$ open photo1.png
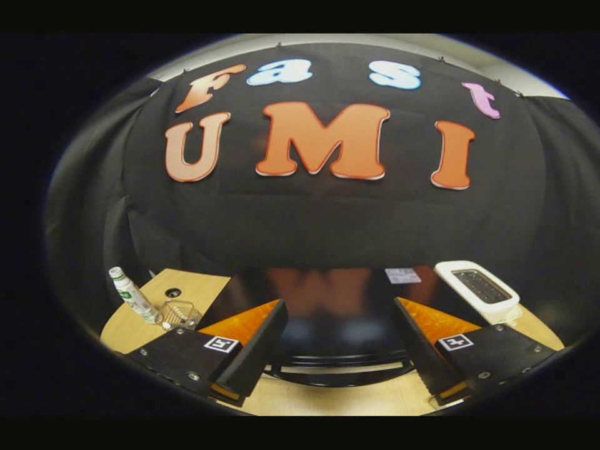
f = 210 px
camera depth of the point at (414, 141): 18.8 in.
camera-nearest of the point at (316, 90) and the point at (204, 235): The point at (316, 90).
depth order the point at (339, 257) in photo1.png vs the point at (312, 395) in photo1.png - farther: The point at (339, 257) in photo1.png.
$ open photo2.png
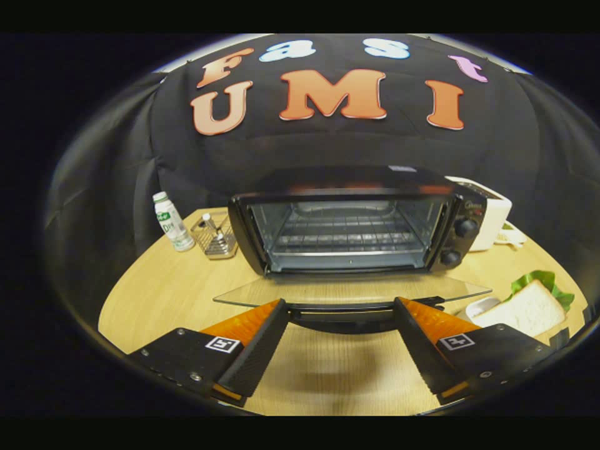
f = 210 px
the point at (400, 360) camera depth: 6.8 in.
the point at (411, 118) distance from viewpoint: 20.4 in.
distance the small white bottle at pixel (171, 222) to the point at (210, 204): 18.9 in.
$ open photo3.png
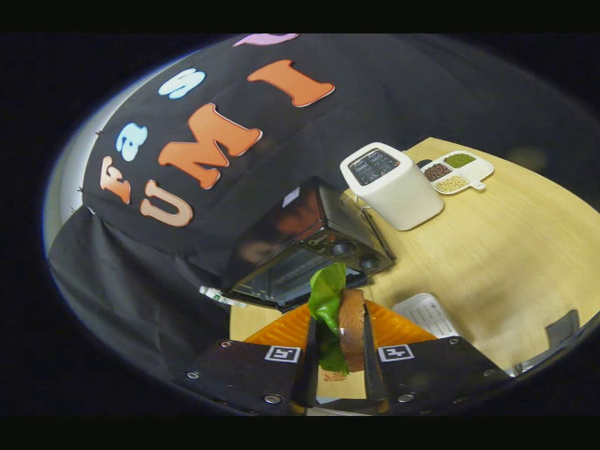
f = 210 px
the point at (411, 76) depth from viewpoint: 14.9 in.
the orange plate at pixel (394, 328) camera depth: 3.6 in.
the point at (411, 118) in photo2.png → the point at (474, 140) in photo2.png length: 11.2 in.
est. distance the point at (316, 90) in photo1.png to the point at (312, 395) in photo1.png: 27.2 in.
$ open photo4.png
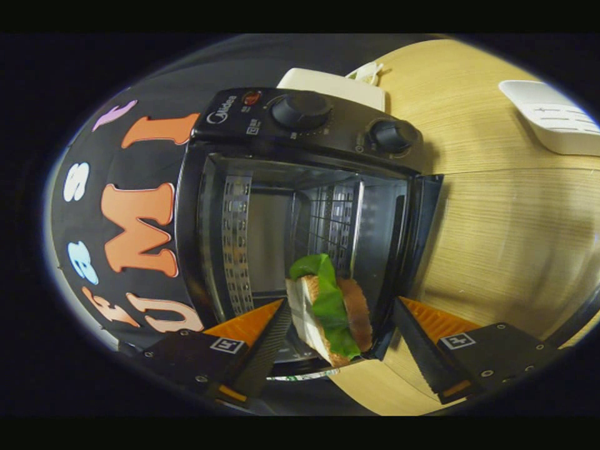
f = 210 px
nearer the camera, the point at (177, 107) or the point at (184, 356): The point at (184, 356).
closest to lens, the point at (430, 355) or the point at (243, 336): The point at (430, 355).
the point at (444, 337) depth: 2.7 in.
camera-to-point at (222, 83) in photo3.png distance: 16.4 in.
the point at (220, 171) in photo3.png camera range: 25.0 in.
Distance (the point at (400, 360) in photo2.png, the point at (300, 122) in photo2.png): 27.3 in.
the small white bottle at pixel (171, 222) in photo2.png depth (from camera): 17.1 in.
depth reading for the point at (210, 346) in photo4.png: 3.0 in.
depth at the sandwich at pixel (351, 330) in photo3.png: 4.0 in.
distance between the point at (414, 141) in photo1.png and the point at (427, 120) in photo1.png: 3.8 in.
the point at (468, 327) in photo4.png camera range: 2.8 in.
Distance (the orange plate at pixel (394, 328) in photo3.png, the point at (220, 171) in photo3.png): 26.6 in.
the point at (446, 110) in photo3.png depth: 16.8 in.
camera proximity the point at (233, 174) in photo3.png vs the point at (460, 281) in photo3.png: The point at (460, 281) in photo3.png.
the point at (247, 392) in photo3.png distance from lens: 1.9 in.
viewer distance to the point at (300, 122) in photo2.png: 24.7 in.
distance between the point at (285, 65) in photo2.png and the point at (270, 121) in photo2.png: 9.2 in.
